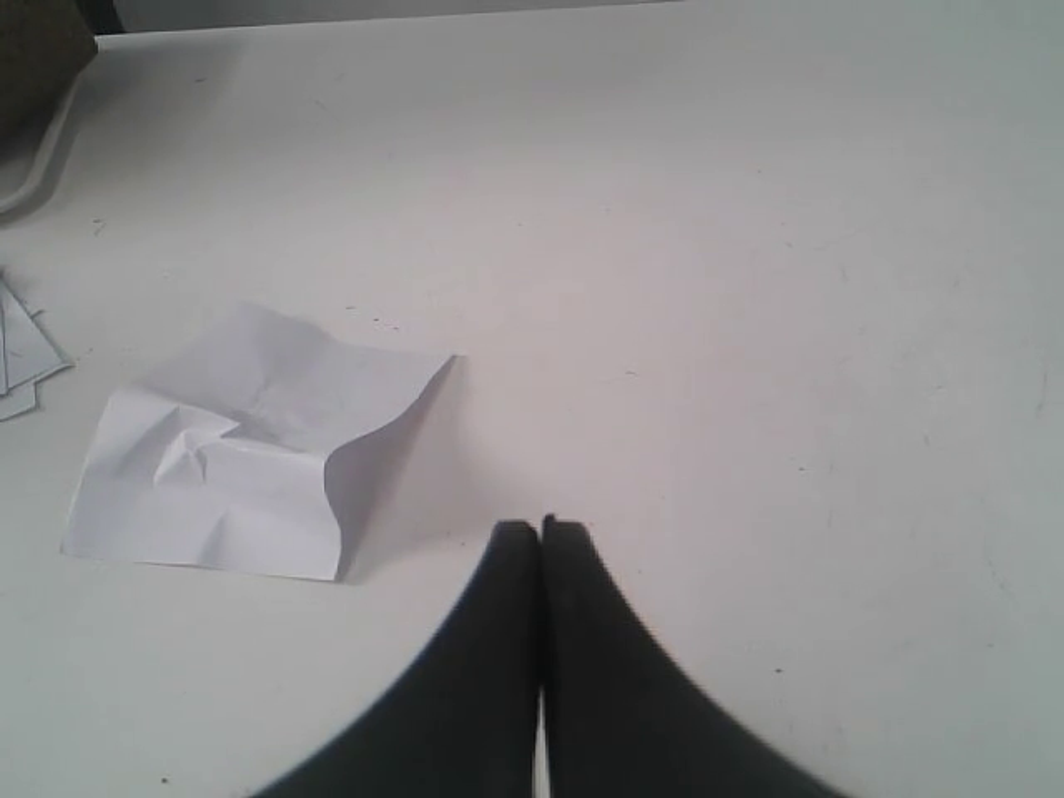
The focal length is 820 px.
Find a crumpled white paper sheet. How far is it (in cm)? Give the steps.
Pixel: (250, 441)
Endpoints: (103, 413), (378, 485)
Span in pixels = √((378 − 103)² + (485 − 413)²) = 284 px
Actual span ≈ 10.8 cm
Depth = focal length × actual span / span in pixels = 820 × 10.8 / 284 = 31.2 cm
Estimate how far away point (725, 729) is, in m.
0.071
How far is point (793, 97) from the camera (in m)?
0.525
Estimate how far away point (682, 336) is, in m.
0.357
